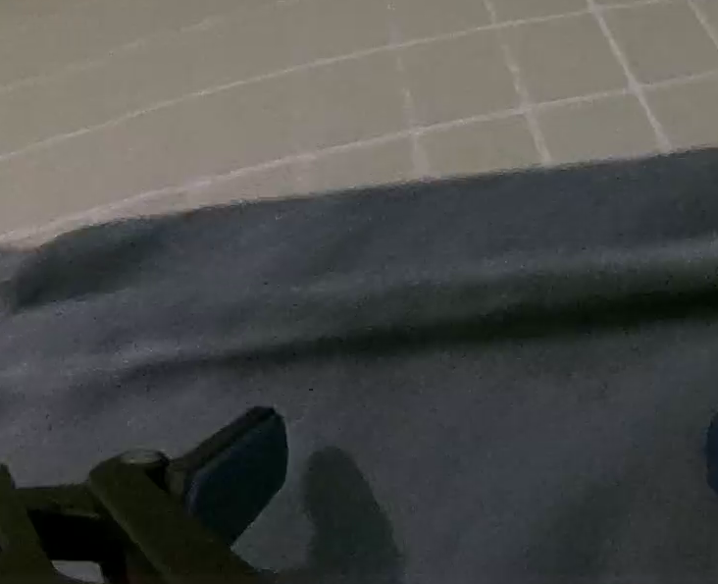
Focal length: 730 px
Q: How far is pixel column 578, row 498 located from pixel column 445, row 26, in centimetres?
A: 17.6 cm
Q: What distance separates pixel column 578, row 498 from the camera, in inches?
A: Estimated at 5.9 in.
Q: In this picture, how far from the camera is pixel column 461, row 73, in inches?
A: Roughly 9.4 in.
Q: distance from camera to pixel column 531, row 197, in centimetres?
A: 19.8 cm from the camera.
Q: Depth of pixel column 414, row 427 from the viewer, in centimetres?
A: 17.1 cm, roughly.
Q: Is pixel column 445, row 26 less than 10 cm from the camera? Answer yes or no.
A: no
